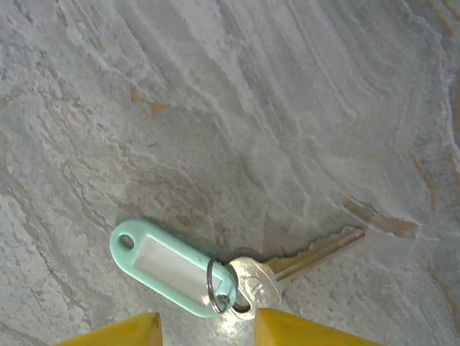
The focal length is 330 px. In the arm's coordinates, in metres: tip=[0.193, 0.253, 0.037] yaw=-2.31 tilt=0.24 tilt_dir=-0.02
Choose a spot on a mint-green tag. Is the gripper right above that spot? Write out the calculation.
Mint-green tag: at (162, 264)
Where the gripper would land: (218, 286)
Gap right in the picture ≈ -0.019 m
Gap up in the picture ≈ 0.009 m
Picture right, in the arm's axes = (cos(yaw), sin(yaw)) = (cos(-2.31), sin(-2.31)) = (-0.674, -0.739)
Picture up, in the arm's axes = (-sin(yaw), cos(yaw)) = (0.739, -0.674)
Move = gap right × picture right + gap up × picture up = -0.019 × (-0.674, -0.739) + 0.009 × (0.739, -0.674) = (0.019, 0.008) m
Goal = tip + move = (0.193, 0.253) + (0.019, 0.008) = (0.212, 0.261) m
Distance to move = √(0.019² + 0.008²) = 0.021 m
Lined up (within 0.02 m)? 0.021 ≥ 0.02, so no
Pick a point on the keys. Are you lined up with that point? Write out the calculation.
Keys: at (266, 277)
Where the gripper would land: (218, 286)
Gap right in the picture ≈ 0.016 m
Gap up in the picture ≈ 0.004 m
Picture right, in the arm's axes = (cos(yaw), sin(yaw)) = (cos(-2.31), sin(-2.31)) = (-0.674, -0.739)
Picture up, in the arm's axes = (-sin(yaw), cos(yaw)) = (0.739, -0.674)
Move = gap right × picture right + gap up × picture up = 0.016 × (-0.674, -0.739) + 0.004 × (0.739, -0.674) = (-0.008, -0.015) m
Goal = tip + move = (0.193, 0.253) + (-0.008, -0.015) = (0.185, 0.238) m
Distance to move = √((-0.008)² + (-0.015)²) = 0.017 m
Lined up (within 0.02 m)? 0.017 < 0.02, so yes
